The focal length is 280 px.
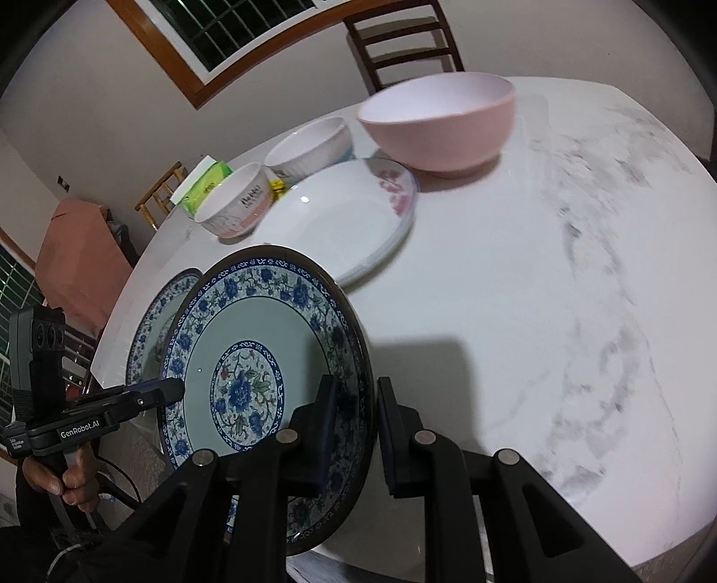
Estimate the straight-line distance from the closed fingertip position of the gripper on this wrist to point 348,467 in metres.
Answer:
0.040

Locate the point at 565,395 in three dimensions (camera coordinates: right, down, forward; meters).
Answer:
(0.114, 0.046, 0.111)

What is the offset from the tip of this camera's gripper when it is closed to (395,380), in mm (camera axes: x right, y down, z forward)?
(24, 5, 30)

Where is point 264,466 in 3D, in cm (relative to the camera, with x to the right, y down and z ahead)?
(-2.4, 4.2, 6.3)

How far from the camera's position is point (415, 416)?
90 mm

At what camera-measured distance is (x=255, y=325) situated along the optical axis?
170mm

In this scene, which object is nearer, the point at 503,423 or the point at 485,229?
the point at 503,423

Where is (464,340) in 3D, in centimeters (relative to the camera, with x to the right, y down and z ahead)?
(6.6, 1.8, 15.5)

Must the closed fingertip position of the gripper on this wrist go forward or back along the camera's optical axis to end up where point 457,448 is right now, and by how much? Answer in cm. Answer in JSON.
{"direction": "back", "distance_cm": 6.0}

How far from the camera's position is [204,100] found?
35.24 inches

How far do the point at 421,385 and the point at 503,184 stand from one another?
19.0 cm

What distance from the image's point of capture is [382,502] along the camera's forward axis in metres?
0.120

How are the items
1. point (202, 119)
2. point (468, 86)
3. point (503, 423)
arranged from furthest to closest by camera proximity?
point (202, 119)
point (468, 86)
point (503, 423)

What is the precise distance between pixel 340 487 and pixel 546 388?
0.117 metres

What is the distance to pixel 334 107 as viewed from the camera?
950 millimetres

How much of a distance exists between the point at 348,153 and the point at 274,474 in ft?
1.047

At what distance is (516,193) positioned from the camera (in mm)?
191

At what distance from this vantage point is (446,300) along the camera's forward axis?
0.567ft

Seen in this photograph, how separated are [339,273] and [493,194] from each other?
0.150m

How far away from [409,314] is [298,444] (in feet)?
0.407

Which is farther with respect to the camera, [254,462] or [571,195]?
[571,195]

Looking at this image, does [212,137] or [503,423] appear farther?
[212,137]

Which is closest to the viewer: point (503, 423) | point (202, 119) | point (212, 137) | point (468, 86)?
point (503, 423)

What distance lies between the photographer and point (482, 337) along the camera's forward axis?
15.0 centimetres

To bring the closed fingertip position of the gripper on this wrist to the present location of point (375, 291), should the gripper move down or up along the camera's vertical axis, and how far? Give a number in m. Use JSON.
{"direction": "up", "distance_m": 0.050}

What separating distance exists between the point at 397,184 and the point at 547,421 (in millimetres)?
219

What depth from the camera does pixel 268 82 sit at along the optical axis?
84.7 centimetres
